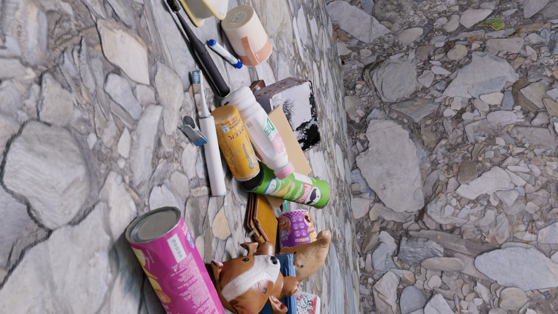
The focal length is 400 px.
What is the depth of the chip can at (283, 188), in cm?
90.6
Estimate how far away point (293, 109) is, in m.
0.930
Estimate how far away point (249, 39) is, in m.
0.836
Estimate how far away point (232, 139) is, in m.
0.734
